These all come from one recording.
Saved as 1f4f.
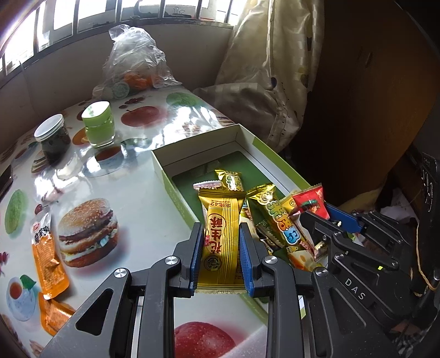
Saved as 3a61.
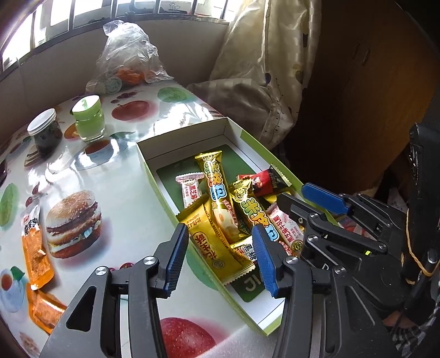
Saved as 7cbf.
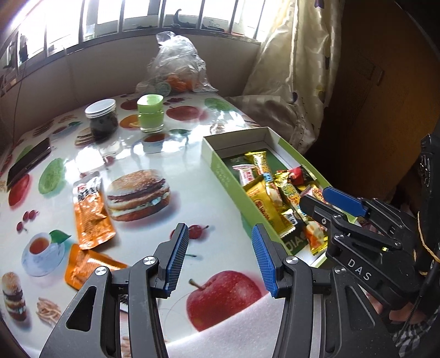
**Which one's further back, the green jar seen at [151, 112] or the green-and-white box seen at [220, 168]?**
The green jar is deeper.

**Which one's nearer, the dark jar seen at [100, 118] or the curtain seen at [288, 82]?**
Going with the dark jar.

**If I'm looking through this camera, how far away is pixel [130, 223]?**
Looks like 184 millimetres.

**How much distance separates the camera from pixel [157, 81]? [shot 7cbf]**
Pixel [157, 81] sits about 402 millimetres away.

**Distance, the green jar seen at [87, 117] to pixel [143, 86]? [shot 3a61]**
Close to 228 millimetres.

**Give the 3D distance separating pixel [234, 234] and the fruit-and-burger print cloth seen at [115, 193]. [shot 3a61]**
~148 millimetres

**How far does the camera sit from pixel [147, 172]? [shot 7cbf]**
It's 242 millimetres away.

